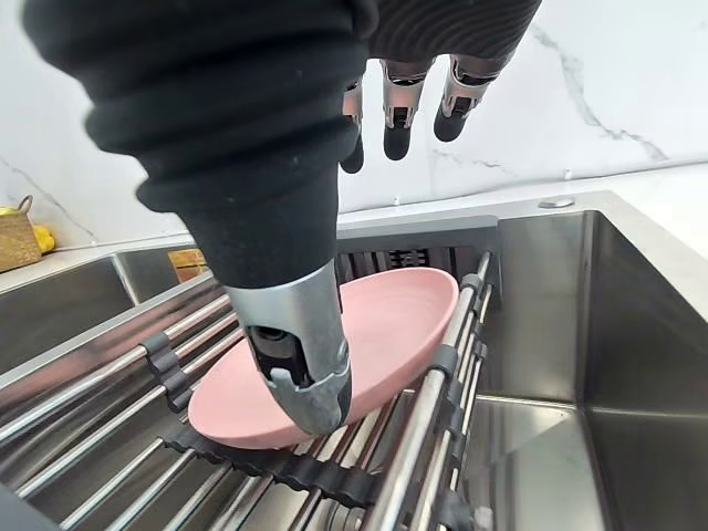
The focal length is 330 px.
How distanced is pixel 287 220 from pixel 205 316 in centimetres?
25.6

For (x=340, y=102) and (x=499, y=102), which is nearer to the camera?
(x=340, y=102)

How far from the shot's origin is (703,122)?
12.38 inches

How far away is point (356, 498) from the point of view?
157 millimetres

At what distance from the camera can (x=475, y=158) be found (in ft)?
1.330

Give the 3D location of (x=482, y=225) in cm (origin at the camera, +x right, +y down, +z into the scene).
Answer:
(12.1, -4.7, 29.5)

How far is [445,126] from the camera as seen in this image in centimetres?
17.4

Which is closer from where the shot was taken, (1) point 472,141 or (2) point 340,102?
(2) point 340,102

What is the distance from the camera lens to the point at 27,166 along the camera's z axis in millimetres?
740

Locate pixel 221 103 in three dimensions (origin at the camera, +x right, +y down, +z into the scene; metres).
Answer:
(-0.018, -0.025, 0.048)

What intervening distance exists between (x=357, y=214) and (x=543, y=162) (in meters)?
0.234

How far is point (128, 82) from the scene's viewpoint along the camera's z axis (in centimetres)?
5.0

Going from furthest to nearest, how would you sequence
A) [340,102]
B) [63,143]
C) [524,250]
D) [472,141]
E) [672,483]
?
[63,143] → [472,141] → [524,250] → [672,483] → [340,102]

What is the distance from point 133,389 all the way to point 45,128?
29.24 inches

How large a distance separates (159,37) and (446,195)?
0.420m

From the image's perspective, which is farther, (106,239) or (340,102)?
(106,239)

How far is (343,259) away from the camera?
1.222 feet

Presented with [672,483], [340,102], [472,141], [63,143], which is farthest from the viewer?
[63,143]

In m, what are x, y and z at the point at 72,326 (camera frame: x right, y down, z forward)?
(-0.413, 0.074, 0.507)

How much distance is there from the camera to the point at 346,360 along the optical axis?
9.3cm

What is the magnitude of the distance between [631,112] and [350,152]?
41.8 centimetres

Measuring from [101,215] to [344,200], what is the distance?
1.843 feet

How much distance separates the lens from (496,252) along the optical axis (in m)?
0.295
